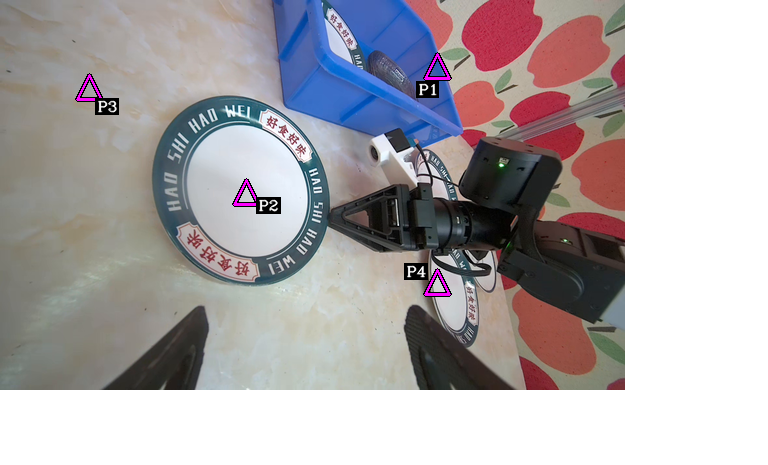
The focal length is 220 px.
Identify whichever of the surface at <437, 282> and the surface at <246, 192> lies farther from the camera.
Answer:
the surface at <437, 282>
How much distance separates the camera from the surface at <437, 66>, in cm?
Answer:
~45.8 centimetres
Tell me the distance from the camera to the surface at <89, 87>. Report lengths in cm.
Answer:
~17.1 centimetres
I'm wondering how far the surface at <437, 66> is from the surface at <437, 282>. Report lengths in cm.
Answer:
~40.8 centimetres
